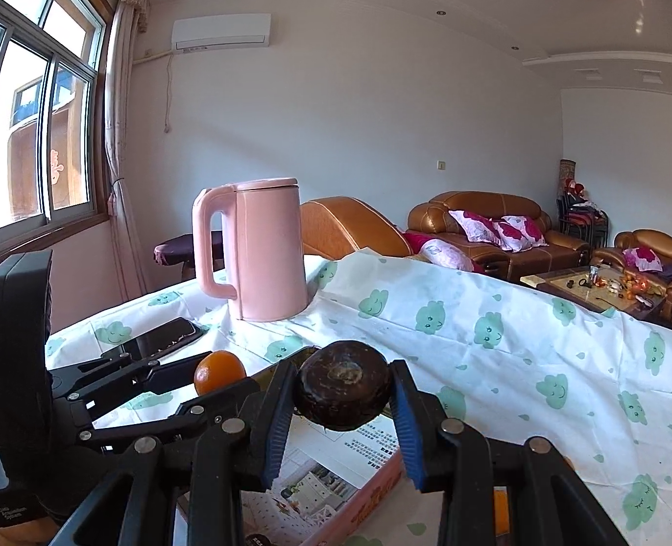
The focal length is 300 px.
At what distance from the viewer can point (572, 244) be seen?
2.63 metres

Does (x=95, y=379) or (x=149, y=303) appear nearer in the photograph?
(x=95, y=379)

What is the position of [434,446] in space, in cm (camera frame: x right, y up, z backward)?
(2.6, -4.6, -6.8)

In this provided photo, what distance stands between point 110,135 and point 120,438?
2.20m

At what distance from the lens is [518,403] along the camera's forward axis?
257 millimetres

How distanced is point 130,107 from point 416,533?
279.2 cm

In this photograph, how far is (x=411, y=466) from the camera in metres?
0.07

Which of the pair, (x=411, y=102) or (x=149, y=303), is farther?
(x=411, y=102)

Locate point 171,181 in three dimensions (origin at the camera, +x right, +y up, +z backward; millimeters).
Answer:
(-1298, 738, -2055)

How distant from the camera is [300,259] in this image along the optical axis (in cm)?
48.4

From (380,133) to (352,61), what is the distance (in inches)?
29.67

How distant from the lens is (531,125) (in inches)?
119.90

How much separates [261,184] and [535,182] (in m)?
4.15

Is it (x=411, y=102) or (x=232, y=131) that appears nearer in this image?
(x=232, y=131)

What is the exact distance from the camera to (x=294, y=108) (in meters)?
2.22

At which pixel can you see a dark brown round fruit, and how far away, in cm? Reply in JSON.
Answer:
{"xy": [344, 387], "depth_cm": 9.9}

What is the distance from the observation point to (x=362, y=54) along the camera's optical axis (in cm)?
222.6

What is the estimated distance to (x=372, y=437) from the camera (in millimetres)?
237
